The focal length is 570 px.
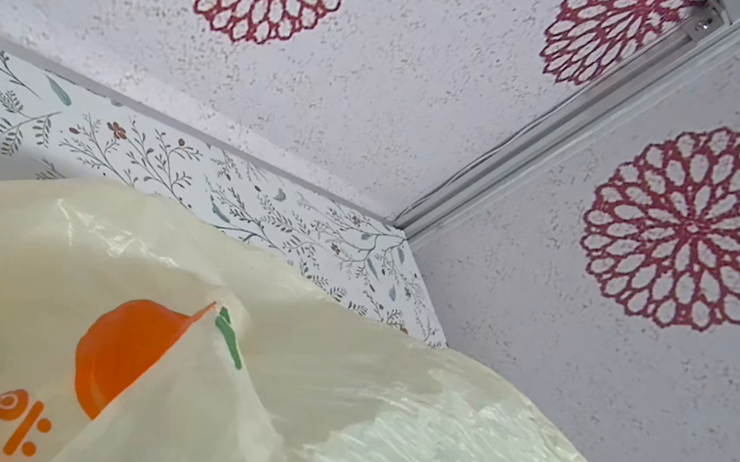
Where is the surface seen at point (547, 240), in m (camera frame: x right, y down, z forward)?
(0.212, 0.016, 0.844)

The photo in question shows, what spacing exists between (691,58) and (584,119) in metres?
0.109

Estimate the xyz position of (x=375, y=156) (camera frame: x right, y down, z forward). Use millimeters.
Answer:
(-3, -88, 780)

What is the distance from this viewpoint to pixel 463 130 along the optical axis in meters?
0.809

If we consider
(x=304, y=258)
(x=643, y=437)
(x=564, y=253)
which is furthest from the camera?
(x=564, y=253)

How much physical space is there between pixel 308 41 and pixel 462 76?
207 mm

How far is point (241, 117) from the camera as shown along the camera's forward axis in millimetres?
631

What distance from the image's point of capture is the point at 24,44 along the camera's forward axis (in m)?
0.445

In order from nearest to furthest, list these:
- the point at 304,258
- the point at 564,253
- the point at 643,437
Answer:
1. the point at 304,258
2. the point at 643,437
3. the point at 564,253

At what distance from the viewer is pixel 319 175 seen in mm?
766

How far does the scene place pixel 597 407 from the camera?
763mm

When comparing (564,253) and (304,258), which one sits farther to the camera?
(564,253)

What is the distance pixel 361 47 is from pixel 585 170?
1.180 ft

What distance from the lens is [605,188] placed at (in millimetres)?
824

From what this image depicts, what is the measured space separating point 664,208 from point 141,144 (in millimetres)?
602

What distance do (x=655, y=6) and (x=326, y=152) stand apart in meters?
0.369

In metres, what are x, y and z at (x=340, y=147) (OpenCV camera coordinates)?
(-0.045, -0.096, 0.741)

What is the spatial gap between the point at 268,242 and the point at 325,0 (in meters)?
0.219

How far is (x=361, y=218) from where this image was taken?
785 millimetres

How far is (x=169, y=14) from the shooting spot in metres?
0.500

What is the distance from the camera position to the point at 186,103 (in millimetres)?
577

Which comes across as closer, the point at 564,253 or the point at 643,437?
the point at 643,437

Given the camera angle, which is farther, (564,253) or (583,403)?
(564,253)
